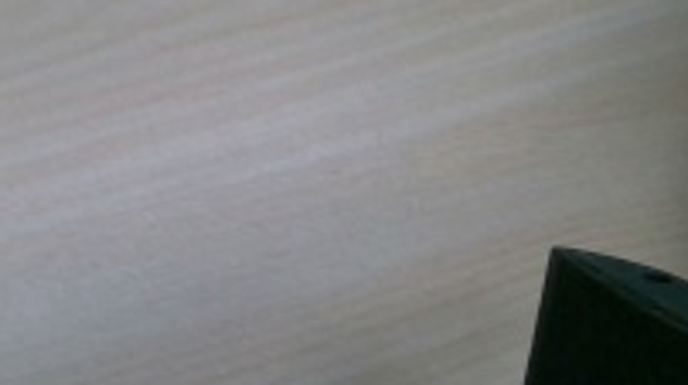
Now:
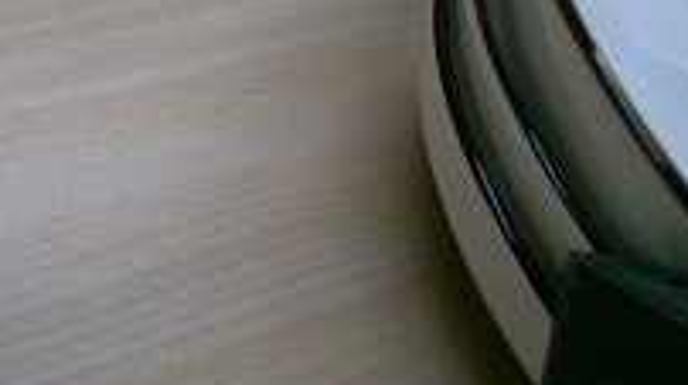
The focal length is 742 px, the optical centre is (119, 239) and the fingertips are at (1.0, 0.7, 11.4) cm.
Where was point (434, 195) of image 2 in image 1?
out of view
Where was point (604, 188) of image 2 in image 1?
out of view
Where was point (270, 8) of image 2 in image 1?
[585, 25]
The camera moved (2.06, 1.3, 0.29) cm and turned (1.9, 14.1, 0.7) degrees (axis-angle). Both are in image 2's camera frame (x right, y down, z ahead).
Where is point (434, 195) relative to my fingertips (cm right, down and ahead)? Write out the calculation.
In image 1: out of view, so can't triangulate
Depth ≈ 15.0 cm
Right of the camera = (x - centre x) · depth / focal length = (434 - 119) · 15.0 / 742 = 6.4 cm
Down from the camera = (y - centre y) · depth / focal length = (195 - 239) · 15.0 / 742 = -0.9 cm
Offset = (right, down, depth) - fingertips = (6.4, -0.9, 15.0) - (1.0, 0.7, 11.4) = (5.4, -1.6, 3.6) cm
Is that point where the fingertips would close? no
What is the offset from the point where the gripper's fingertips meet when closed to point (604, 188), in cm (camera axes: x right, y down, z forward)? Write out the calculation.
In image 1: out of view, so can't triangulate
Depth ≈ 8.5 cm
Right of the camera = (x - centre x) · depth / focal length = (604 - 119) · 8.5 / 742 = 5.6 cm
Down from the camera = (y - centre y) · depth / focal length = (188 - 239) · 8.5 / 742 = -0.6 cm
Offset = (right, down, depth) - fingertips = (5.6, -0.6, 8.5) - (1.0, 0.7, 11.4) = (4.6, -1.3, -2.9) cm
Is that point where the fingertips would close? no
